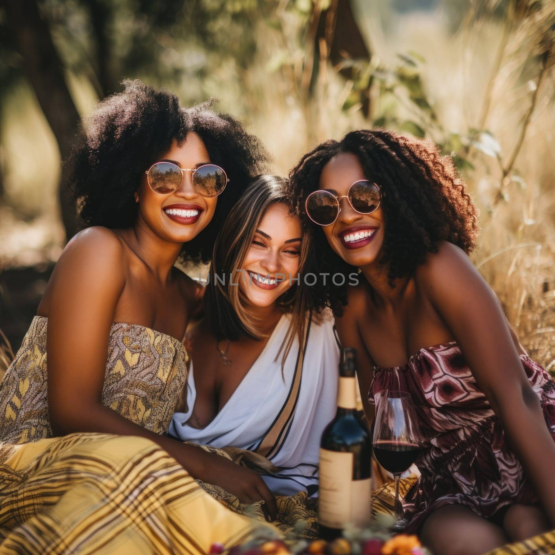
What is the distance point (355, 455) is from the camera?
1.69 m

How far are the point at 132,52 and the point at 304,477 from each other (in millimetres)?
6499

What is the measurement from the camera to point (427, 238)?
7.89 ft

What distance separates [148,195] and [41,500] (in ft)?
4.65

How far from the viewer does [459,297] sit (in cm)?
222

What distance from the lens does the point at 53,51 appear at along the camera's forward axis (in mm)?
4750

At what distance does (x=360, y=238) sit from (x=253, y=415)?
1.07 m

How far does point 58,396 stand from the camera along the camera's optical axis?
2.41m

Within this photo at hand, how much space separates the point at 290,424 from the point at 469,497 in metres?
0.98

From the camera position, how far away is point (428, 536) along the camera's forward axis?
2105 mm

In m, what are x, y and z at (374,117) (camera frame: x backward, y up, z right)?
(-5.09, 1.38, 0.83)

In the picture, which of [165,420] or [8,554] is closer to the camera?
[8,554]

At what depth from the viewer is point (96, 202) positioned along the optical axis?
2.97m

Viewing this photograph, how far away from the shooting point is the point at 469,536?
6.47ft

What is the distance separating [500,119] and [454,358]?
3.66m

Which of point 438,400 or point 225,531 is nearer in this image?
point 225,531

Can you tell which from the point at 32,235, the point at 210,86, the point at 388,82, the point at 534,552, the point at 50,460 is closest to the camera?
the point at 534,552

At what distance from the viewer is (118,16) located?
7172mm

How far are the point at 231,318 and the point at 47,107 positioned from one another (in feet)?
9.10

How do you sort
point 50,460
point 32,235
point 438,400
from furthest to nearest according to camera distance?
point 32,235 > point 438,400 > point 50,460

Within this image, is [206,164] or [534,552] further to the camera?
[206,164]

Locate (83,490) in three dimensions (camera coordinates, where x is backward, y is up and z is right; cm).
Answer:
(-176, -63, -58)

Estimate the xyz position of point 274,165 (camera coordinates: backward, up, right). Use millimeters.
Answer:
(-4047, 768, -20)
